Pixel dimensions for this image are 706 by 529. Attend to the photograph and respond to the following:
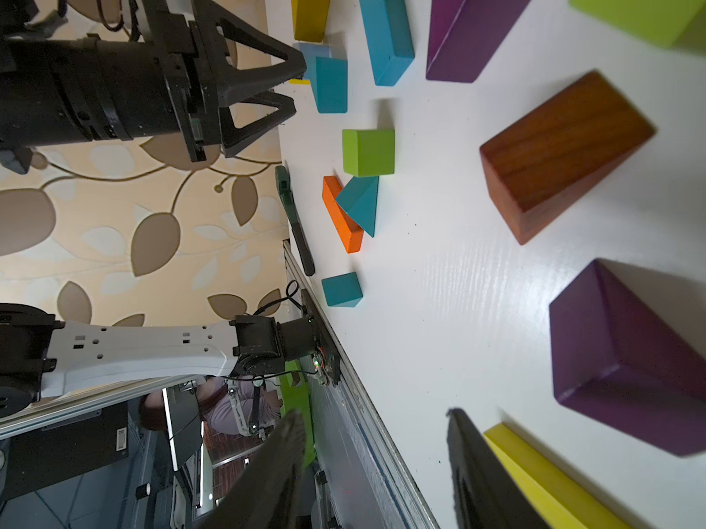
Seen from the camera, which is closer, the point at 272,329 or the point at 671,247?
the point at 671,247

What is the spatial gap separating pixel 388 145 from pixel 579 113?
12.9 cm

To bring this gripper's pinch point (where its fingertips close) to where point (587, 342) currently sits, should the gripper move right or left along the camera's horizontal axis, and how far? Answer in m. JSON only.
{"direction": "right", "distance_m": 0.066}

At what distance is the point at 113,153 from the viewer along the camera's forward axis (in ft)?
2.002

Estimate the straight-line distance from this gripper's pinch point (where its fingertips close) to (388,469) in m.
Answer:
0.293

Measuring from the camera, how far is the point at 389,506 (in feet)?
1.126

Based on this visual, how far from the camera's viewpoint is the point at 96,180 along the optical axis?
619 mm

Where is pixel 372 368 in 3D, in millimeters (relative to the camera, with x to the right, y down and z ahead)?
(23, 105, 324)

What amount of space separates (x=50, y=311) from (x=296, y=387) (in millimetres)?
559

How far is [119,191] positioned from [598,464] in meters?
0.809

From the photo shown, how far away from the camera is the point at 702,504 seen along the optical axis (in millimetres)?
88

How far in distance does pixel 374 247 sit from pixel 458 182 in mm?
116

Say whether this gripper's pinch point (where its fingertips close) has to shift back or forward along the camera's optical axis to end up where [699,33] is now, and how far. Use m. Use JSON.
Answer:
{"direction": "back", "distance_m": 0.041}

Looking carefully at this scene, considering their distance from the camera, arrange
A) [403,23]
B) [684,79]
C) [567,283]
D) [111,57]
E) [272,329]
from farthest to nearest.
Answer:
[272,329], [111,57], [403,23], [567,283], [684,79]

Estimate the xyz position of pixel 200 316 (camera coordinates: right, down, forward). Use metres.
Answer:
(-0.400, 0.129, 0.819)

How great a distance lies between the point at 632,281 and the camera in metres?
0.092

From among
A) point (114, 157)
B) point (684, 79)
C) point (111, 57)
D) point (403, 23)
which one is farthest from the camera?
point (114, 157)

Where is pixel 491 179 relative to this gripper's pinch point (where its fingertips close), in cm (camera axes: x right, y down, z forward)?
(4.4, -7.8, 1.0)

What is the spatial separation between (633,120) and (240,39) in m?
0.251

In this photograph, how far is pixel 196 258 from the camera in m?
0.748

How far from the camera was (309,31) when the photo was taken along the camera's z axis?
0.289 metres

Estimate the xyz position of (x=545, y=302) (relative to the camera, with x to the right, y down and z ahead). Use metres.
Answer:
(0.083, 0.015, 0.122)

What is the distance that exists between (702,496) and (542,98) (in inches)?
5.25

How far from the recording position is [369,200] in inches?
9.49

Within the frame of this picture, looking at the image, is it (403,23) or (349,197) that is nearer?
(403,23)

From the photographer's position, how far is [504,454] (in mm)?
143

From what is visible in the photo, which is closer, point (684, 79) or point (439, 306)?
point (684, 79)
